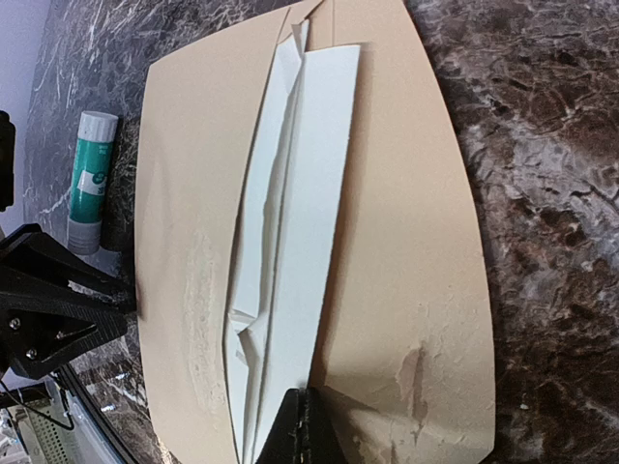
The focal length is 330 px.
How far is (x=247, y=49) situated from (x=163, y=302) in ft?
0.37

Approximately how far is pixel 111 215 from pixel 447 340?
18.9cm

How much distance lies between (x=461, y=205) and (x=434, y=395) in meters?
0.05

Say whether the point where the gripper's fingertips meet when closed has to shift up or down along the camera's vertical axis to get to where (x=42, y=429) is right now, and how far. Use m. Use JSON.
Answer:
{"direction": "down", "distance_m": 0.451}

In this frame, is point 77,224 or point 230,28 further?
point 77,224

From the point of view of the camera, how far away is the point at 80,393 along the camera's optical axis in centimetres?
31.7

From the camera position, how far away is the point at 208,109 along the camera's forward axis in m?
0.12

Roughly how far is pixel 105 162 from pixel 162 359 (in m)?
0.12

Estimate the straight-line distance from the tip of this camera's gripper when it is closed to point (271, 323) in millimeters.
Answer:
26

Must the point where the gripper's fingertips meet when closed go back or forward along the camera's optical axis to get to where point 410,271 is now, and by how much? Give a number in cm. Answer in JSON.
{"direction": "back", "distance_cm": 1.9}

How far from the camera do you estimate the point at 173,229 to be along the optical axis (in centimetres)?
13.2

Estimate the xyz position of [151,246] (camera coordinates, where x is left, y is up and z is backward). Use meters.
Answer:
(0.070, -0.006, -0.145)

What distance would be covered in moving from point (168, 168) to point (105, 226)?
0.09 m

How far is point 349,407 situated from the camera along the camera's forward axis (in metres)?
0.09

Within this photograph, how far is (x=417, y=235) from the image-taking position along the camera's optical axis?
0.07m

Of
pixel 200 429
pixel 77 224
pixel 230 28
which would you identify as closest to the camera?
pixel 230 28

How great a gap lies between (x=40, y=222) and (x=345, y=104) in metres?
0.47

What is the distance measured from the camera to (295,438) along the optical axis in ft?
0.22

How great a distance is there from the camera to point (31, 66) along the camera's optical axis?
0.48m

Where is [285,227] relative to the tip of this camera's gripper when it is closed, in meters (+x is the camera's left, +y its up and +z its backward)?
(0.005, 0.053, -0.001)

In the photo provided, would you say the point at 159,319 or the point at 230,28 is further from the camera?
the point at 159,319

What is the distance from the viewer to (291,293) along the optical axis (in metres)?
0.09

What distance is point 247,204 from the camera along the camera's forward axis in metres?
0.10

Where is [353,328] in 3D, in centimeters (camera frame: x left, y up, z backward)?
(-1.4, -2.5, -8.4)

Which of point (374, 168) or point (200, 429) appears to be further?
point (200, 429)

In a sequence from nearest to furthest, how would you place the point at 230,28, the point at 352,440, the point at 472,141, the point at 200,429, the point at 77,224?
1. the point at 472,141
2. the point at 352,440
3. the point at 230,28
4. the point at 200,429
5. the point at 77,224

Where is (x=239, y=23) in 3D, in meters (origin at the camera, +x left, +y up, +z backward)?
(0.022, 0.077, -0.104)
